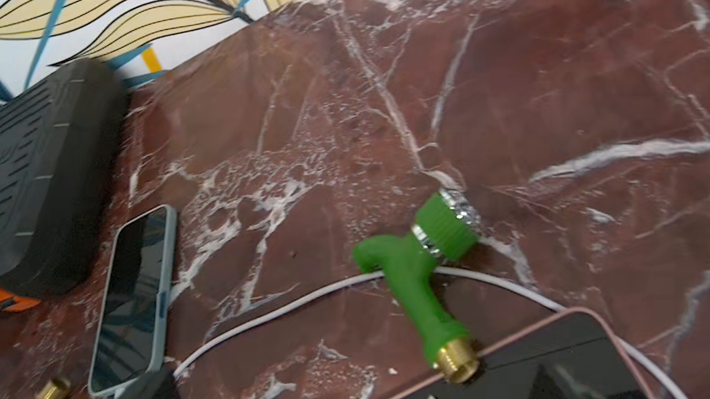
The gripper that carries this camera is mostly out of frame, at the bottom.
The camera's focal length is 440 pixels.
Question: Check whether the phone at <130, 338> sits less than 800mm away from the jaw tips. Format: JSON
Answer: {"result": true}

